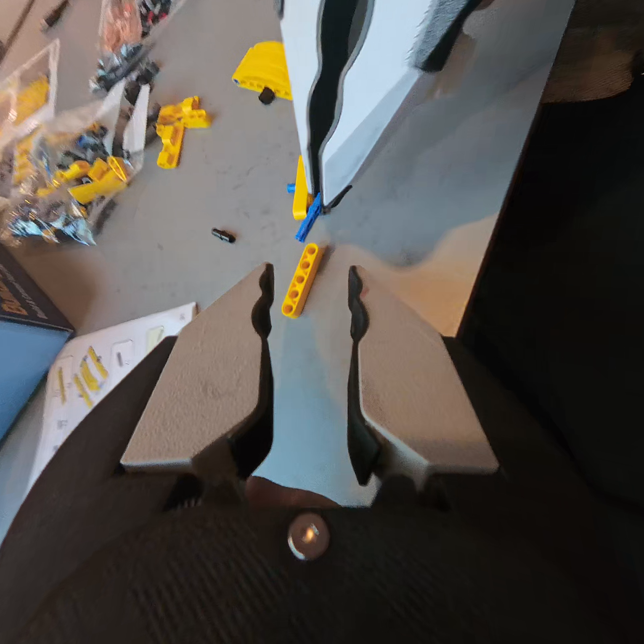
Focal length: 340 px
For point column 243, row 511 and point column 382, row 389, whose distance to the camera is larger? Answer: point column 382, row 389
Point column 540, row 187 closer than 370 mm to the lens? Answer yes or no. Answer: yes
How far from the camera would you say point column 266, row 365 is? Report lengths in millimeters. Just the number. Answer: 86
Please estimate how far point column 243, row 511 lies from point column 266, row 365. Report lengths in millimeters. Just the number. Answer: 37
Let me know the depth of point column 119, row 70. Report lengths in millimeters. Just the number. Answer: 264
